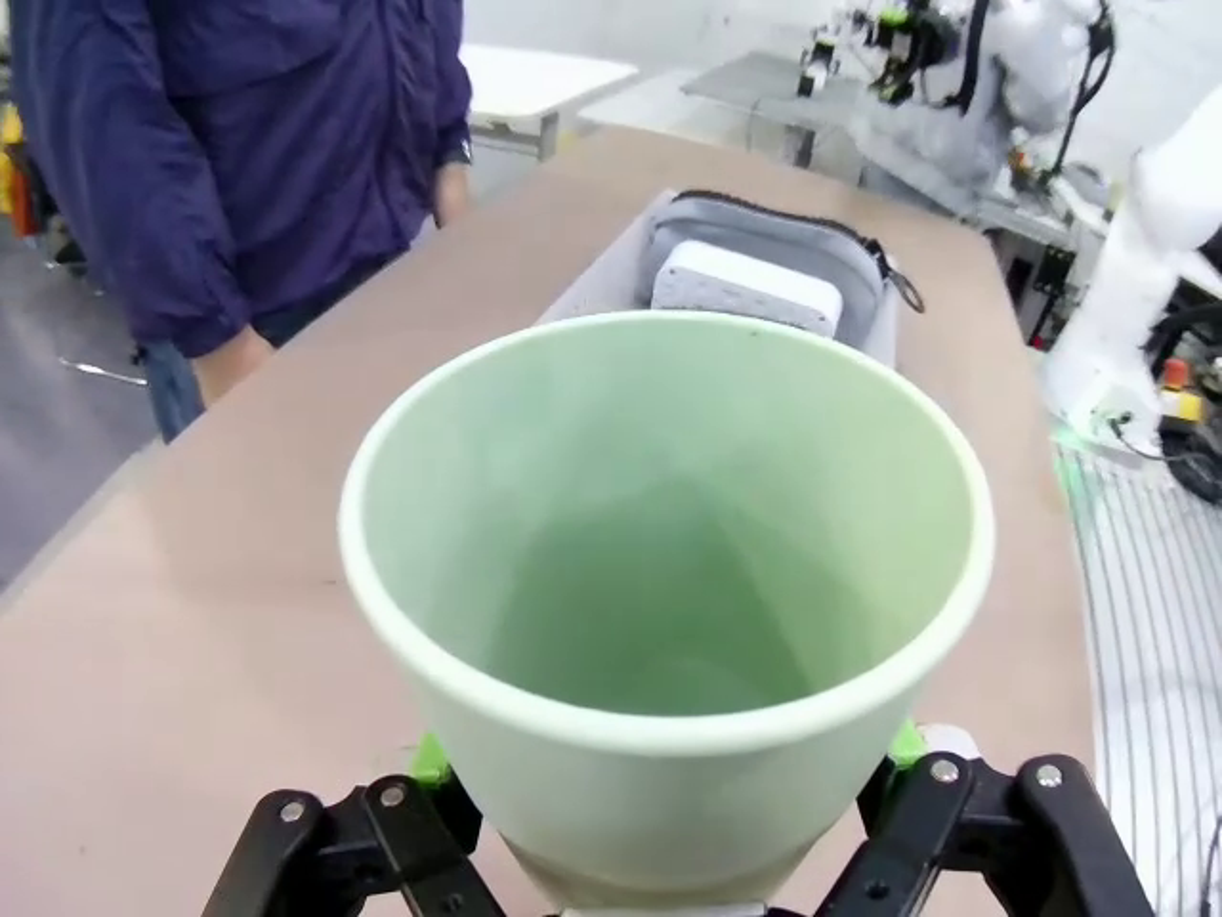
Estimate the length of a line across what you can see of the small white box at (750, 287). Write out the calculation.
Real span ≈ 13.2 cm
Edges: (660, 272), (841, 302)
Span in the image = sqrt((841 - 660)^2 + (302 - 272)^2) = 183 px
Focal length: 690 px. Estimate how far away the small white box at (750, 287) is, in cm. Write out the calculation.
Distance = focal length * real span / span in the image = 690 * 13.2 / 183 = 49.8 cm
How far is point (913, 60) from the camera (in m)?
0.640
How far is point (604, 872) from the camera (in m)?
0.085
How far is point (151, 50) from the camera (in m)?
0.348
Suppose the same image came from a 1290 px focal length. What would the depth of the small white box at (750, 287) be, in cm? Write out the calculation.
Distance = focal length * real span / span in the image = 1290 * 13.2 / 183 = 93.0 cm
